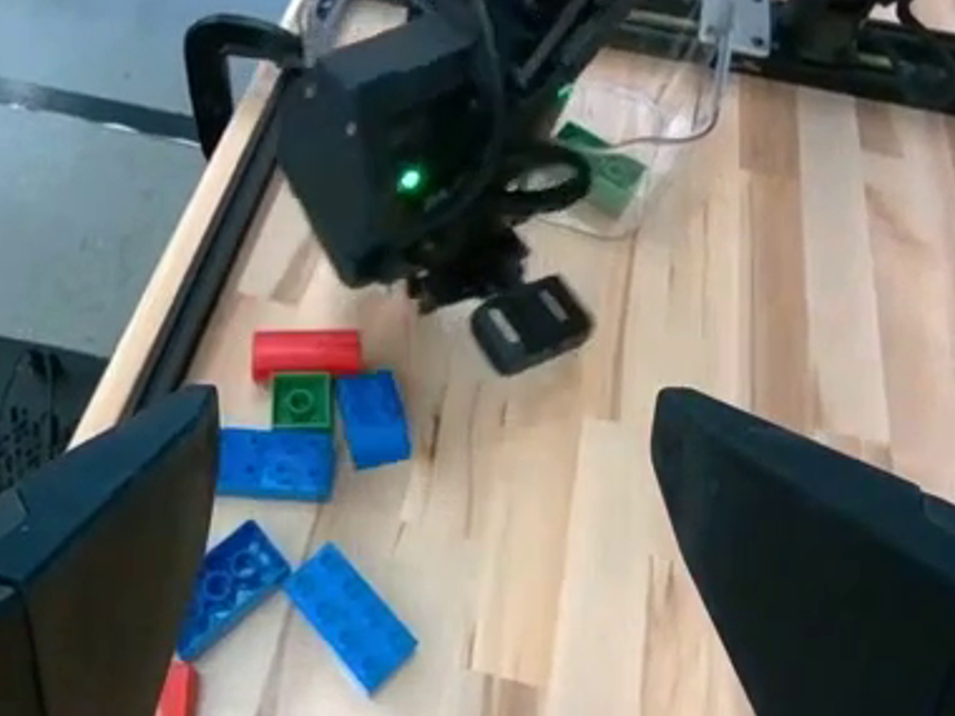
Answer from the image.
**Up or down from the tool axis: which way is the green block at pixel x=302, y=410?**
It's down.

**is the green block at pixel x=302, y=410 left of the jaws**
yes

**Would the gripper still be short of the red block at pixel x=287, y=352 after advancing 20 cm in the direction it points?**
yes

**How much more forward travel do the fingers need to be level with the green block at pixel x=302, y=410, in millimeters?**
295 mm or so.

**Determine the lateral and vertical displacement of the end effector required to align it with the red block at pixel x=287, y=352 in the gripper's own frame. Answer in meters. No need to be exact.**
You'd move 0.05 m to the left and 0.14 m down.

